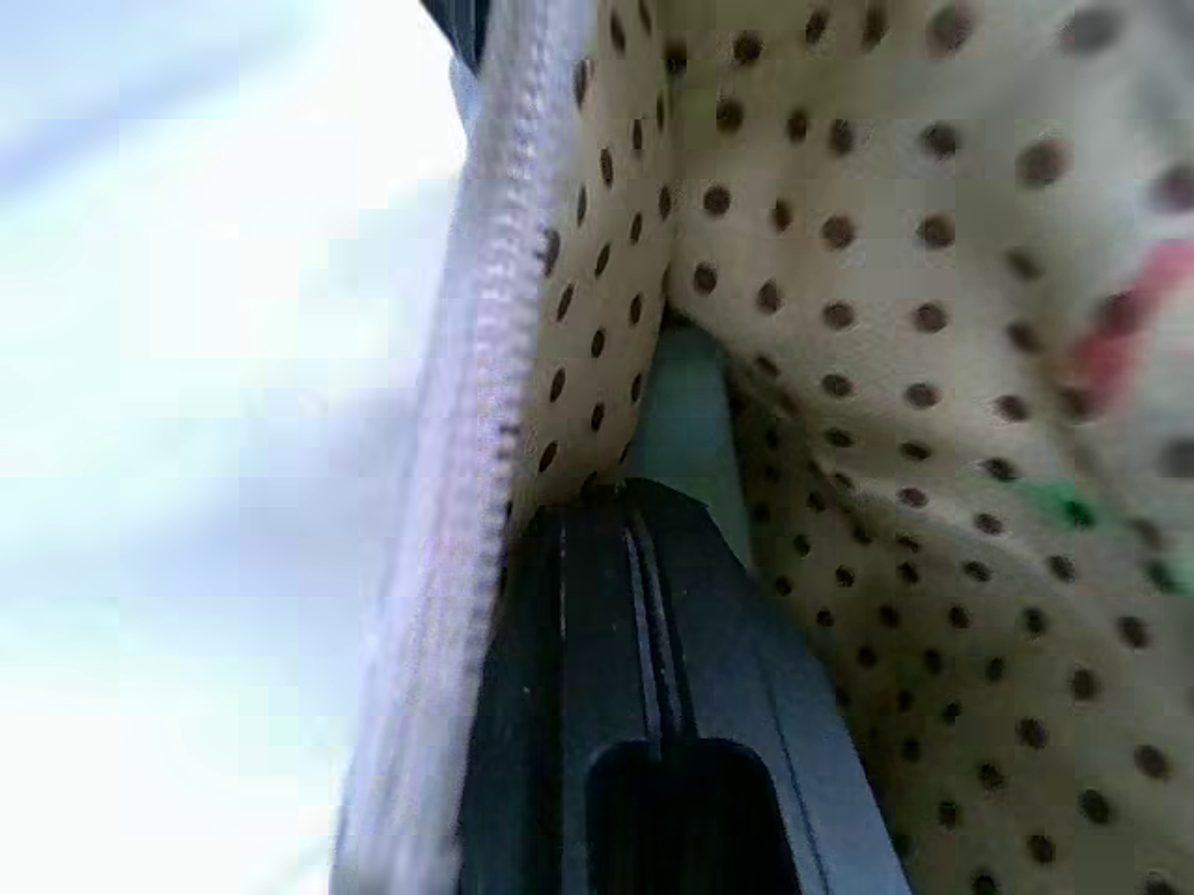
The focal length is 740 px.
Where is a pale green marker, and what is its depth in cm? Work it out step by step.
Position in the image: (691, 420)
Edge pixels: (627, 460), (732, 444)
Size in the image = sqrt((732 - 627)^2 + (460 - 444)^2) = 106 px
True size ≈ 1.5 cm
Depth = focal length * true size / size in the image = 740 * 1.5 / 106 = 10.5 cm
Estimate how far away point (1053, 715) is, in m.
0.08
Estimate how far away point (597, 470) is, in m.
0.09
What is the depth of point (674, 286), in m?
0.10
